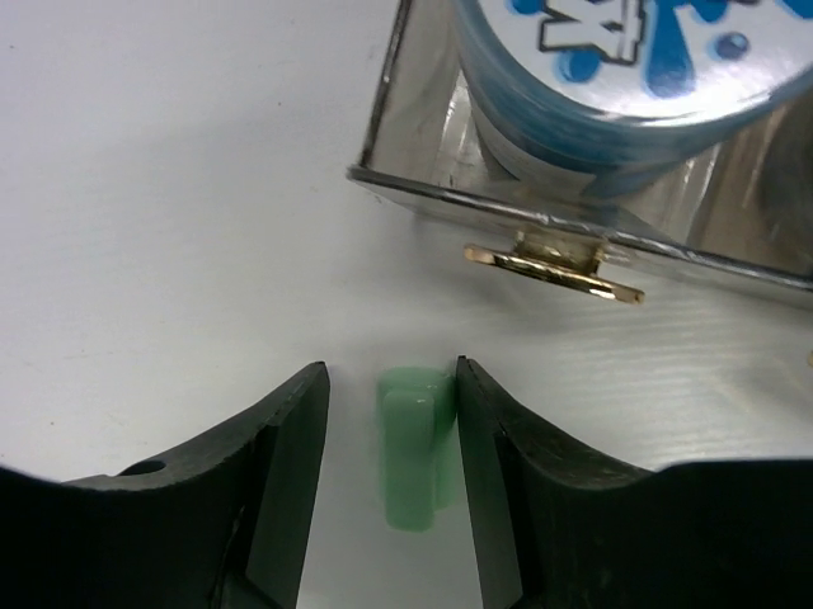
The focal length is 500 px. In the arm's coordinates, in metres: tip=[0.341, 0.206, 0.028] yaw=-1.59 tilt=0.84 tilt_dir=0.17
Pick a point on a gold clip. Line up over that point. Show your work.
Gold clip: at (560, 260)
Spot straight below the gripper: (392, 372)
Offset right in the picture ≈ 0.045 m
Offset up in the picture ≈ 0.031 m
Picture right, in the arm's axes = (cos(yaw), sin(yaw)) = (cos(-1.59), sin(-1.59)) = (-0.019, -1.000)
Picture up, in the arm's axes = (-sin(yaw), cos(yaw)) = (1.000, -0.019)
Move = offset right × picture right + offset up × picture up = 0.045 × (-0.019, -1.000) + 0.031 × (1.000, -0.019) = (0.030, -0.046) m
Goal = tip + move = (0.341, 0.206) + (0.030, -0.046) = (0.371, 0.160) m
Distance to move = √(0.030² + (-0.046)²) = 0.055 m
Lined up already (within 0.02 m)? 0.055 ≥ 0.02, so no
